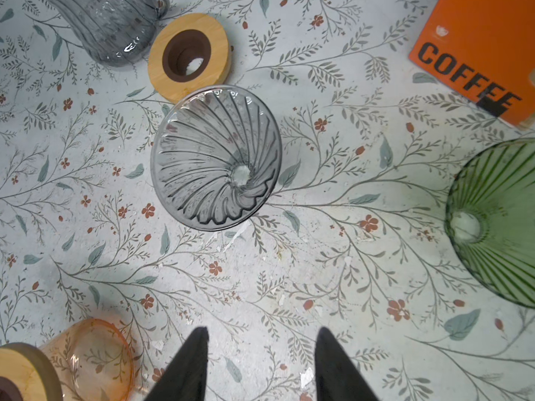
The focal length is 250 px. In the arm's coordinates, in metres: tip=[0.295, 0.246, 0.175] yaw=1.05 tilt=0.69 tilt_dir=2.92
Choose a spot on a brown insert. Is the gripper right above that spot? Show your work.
Brown insert: at (188, 46)
Where the gripper would land: (298, 283)
Offset right in the picture: about -0.119 m
Offset up in the picture: about 0.249 m
Picture right, in the arm's axes = (cos(yaw), sin(yaw)) = (cos(1.05), sin(1.05)) = (0.498, 0.867)
Picture up, in the arm's axes = (-sin(yaw), cos(yaw)) = (-0.867, 0.498)
Move = offset right * picture right + offset up * picture up = -0.119 * (0.498, 0.867) + 0.249 * (-0.867, 0.498) = (-0.275, 0.021) m
Goal = tip + move = (0.295, 0.246) + (-0.275, 0.021) = (0.020, 0.267) m
Distance to move = sqrt((-0.275)^2 + 0.021^2) = 0.276 m
Lined up (within 0.02 m)? 0.276 >= 0.02, so no
